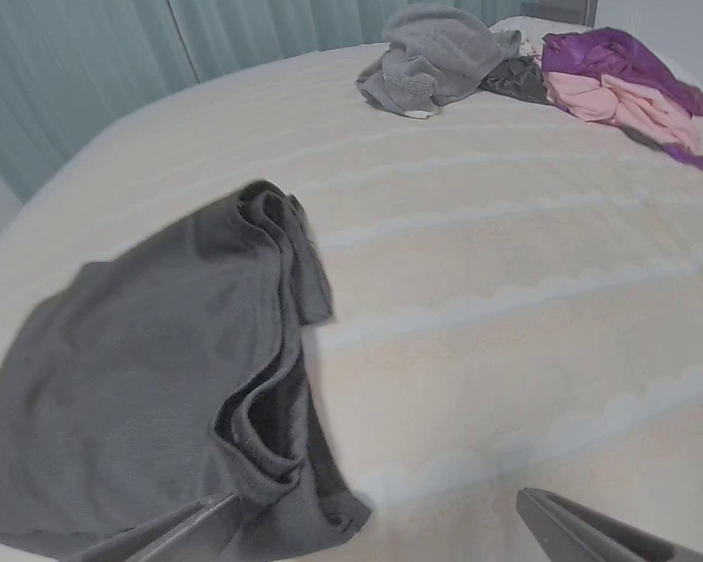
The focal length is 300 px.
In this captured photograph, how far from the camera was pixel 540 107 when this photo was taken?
1.171 ft

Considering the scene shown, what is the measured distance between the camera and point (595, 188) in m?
0.21

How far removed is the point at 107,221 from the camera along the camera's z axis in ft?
1.05

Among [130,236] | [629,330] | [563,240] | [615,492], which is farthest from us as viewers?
[130,236]

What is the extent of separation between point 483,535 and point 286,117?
488 mm

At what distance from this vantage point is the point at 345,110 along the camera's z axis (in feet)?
1.28

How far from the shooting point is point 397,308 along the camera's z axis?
0.16 meters

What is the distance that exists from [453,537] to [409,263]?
0.14m

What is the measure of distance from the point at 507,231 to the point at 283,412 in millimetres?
172

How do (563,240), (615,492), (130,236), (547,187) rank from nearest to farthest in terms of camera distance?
(615,492) → (563,240) → (547,187) → (130,236)

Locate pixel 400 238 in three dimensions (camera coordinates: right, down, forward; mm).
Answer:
(31, -27, 195)

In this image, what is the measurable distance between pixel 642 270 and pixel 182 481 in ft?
0.92

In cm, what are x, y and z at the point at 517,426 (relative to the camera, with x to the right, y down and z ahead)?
(7.0, 5.8, 10.6)

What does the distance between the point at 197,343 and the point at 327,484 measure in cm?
9.7

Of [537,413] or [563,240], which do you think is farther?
[563,240]

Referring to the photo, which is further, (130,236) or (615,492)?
(130,236)

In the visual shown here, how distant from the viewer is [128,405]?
0.429 ft

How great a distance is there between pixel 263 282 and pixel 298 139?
0.793 ft

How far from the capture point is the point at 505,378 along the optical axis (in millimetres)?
122

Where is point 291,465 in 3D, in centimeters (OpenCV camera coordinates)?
(-2.3, 6.5, 9.5)

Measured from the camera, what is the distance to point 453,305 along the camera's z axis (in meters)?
0.15

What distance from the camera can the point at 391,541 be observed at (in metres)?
0.09

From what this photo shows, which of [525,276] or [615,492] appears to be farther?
[525,276]
